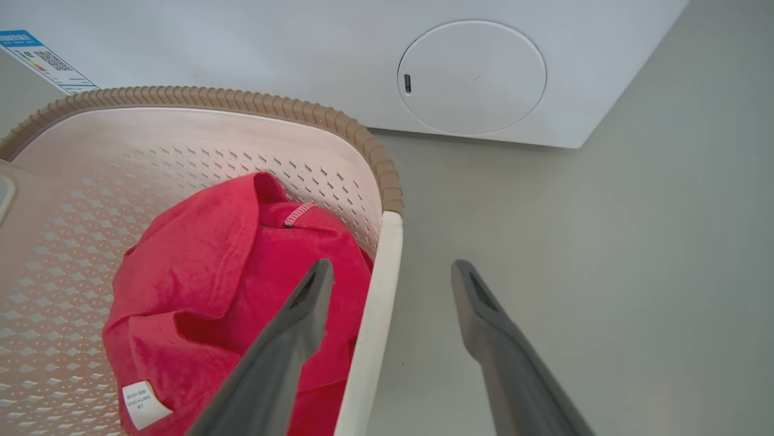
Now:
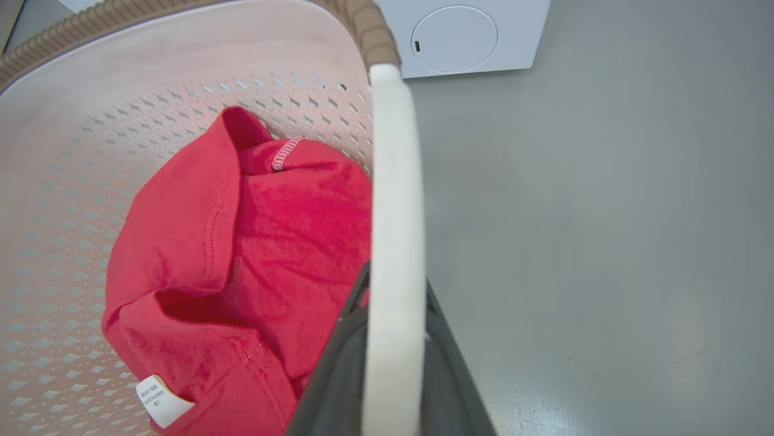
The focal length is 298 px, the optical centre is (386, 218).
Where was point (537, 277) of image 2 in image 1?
out of view
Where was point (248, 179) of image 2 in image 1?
moved
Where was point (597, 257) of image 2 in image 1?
out of view
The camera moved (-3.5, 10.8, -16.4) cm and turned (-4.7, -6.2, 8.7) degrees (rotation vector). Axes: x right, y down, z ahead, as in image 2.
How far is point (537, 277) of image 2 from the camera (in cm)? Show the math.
Same point in image 1: out of view, so can't triangulate
Depth by eye ≈ 37.4 cm
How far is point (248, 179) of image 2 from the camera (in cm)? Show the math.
Same point in image 1: it moved, so can't triangulate
Depth by eye ≈ 20.2 cm
